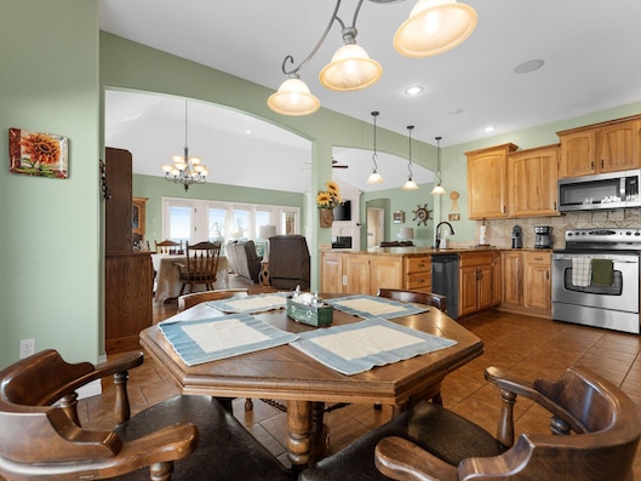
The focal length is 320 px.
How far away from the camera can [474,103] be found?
4025mm

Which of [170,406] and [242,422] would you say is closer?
[170,406]

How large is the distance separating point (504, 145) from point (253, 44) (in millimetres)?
3853

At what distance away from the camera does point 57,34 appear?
2010 millimetres

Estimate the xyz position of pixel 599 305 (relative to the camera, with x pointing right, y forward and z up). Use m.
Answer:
(3.22, 3.77, -0.76)

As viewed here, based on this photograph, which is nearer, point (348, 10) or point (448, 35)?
point (448, 35)

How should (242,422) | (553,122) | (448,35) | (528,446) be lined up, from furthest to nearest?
(553,122) > (242,422) > (448,35) > (528,446)

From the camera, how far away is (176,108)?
18.9 ft

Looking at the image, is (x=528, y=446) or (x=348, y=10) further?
(x=348, y=10)

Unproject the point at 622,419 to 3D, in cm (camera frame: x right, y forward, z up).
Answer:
(52, 56, -31)

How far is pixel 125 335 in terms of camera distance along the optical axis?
281 cm

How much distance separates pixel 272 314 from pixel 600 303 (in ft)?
13.8

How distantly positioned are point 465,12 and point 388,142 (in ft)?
12.6

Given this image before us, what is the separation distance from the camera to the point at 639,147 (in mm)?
3747

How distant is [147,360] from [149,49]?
2742 millimetres

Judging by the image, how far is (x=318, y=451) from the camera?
1.15 metres

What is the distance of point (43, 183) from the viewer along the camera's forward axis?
1.94 meters

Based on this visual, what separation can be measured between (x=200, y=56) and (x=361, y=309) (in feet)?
9.29

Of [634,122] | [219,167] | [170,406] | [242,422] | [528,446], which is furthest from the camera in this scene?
[219,167]

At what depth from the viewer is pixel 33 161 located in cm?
190

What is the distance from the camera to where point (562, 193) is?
168 inches

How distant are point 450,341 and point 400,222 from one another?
8461 mm

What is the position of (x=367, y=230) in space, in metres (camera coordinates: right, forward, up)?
(1.48, 10.12, 0.30)
